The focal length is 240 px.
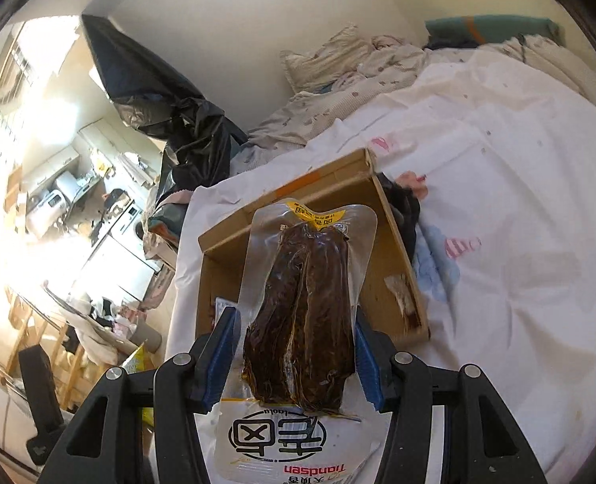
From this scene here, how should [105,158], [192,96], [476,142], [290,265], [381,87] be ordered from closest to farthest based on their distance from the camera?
[290,265] < [476,142] < [381,87] < [192,96] < [105,158]

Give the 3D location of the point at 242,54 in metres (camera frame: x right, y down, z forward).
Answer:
(-0.349, -1.213, 1.208)

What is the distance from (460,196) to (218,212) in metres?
0.615

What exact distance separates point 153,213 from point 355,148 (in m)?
0.595

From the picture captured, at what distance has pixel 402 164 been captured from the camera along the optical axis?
1.468 ft

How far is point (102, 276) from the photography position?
1967 millimetres

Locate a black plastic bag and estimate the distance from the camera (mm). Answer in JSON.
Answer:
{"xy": [171, 104], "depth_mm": 882}

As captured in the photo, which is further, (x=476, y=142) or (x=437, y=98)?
(x=437, y=98)

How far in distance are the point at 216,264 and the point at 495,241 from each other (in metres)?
0.409

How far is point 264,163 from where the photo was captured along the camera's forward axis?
0.930m

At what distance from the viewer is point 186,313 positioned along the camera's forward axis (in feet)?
1.656

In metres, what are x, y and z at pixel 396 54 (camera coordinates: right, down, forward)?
(0.450, -0.856, 0.799)

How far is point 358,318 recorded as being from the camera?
98 millimetres

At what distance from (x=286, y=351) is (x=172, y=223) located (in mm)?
651

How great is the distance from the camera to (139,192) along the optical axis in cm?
266.8

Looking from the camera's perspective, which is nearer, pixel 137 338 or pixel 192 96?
pixel 192 96

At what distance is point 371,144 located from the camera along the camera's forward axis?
0.518 metres

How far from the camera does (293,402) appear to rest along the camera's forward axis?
8.5 centimetres
